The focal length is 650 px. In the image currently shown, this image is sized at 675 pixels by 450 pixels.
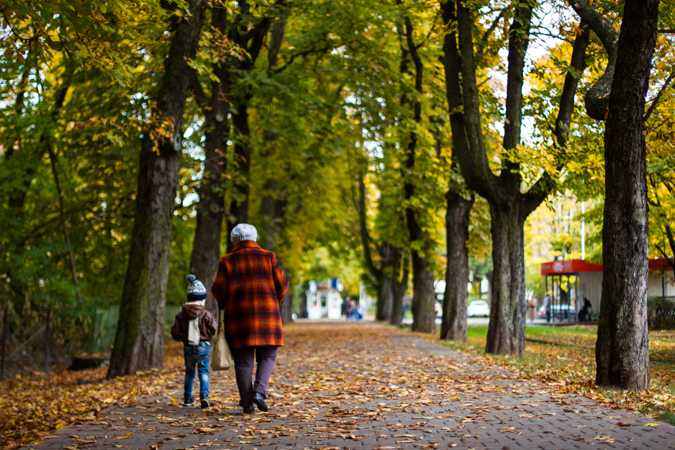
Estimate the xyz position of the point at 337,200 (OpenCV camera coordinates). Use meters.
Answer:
(-0.01, -1.30, 34.50)

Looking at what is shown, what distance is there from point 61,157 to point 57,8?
44.6 feet

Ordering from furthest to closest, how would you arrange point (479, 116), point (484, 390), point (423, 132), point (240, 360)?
point (423, 132)
point (479, 116)
point (484, 390)
point (240, 360)

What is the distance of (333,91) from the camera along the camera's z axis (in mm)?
26250

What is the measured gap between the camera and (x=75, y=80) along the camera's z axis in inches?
582

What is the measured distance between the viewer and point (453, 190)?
18062mm

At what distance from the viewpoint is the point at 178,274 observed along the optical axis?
74.0ft

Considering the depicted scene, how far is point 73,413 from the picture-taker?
7410 mm

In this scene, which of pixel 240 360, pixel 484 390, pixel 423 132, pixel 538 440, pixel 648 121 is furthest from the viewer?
pixel 423 132

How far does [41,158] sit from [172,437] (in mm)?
13273

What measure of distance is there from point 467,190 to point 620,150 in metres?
9.75

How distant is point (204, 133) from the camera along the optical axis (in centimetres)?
1540

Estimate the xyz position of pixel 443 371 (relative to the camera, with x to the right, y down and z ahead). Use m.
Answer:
(1.70, 2.35, 10.39)

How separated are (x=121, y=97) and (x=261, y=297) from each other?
8374mm

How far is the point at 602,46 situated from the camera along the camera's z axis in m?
12.3

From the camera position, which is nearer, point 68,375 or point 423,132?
point 68,375

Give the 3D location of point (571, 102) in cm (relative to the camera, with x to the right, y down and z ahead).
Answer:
(458, -239, 1268)

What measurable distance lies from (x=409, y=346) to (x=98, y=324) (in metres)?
7.98

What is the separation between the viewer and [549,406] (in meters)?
6.78

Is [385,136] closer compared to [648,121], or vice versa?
[648,121]

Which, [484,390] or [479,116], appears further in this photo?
[479,116]

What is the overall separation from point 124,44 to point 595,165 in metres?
8.39

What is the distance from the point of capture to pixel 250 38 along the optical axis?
53.2ft
